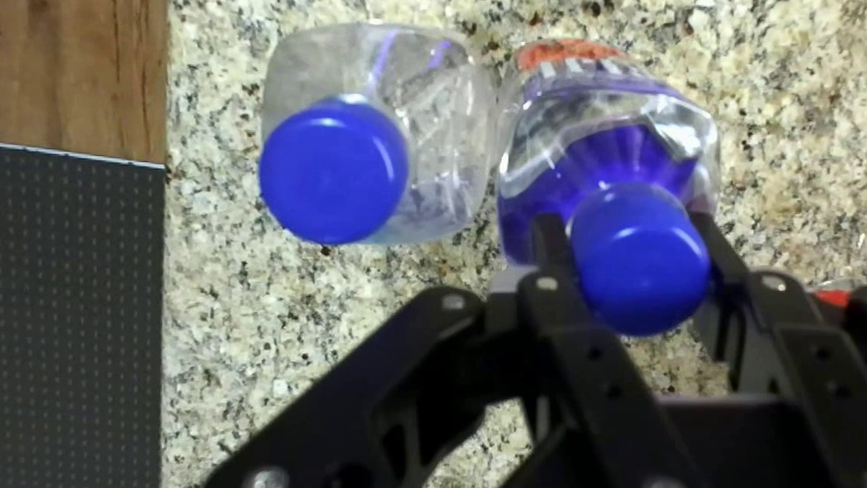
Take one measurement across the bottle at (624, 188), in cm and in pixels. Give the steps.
Actual size ≈ 6.2 cm
Endpoints: (496, 182), (717, 193)
Size in the image = √((717 - 496)² + (193 - 182)²) = 221 px
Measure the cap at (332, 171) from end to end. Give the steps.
Actual size ≈ 2.9 cm
Endpoints: (259, 161), (406, 182)
Size in the image = √((406 - 259)² + (182 - 161)²) = 148 px
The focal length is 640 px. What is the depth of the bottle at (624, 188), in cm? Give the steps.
Depth = focal length · actual size / size in the image = 640 · 6.2 / 221 = 18.0 cm
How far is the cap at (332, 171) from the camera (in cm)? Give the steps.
Depth = focal length · actual size / size in the image = 640 · 2.9 / 148 = 12.5 cm
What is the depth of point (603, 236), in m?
0.14
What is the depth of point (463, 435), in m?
0.12
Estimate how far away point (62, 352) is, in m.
1.27
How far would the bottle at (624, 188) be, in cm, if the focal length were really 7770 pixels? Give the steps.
Depth = focal length · actual size / size in the image = 7770 · 6.2 / 221 = 218.0 cm
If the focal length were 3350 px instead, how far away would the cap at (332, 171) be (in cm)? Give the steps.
Depth = focal length · actual size / size in the image = 3350 · 2.9 / 148 = 65.6 cm
